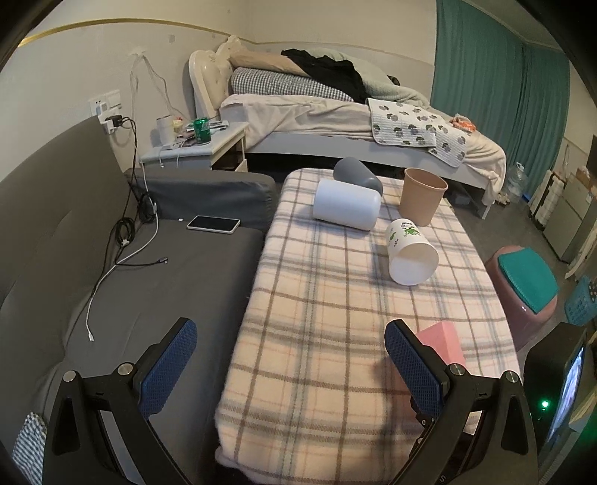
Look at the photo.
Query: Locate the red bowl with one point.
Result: no red bowl visible
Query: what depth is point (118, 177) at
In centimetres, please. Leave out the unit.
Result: 57.7
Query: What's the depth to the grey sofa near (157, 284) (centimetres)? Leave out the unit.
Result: 53.3
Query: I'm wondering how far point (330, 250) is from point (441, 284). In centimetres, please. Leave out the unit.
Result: 18.3
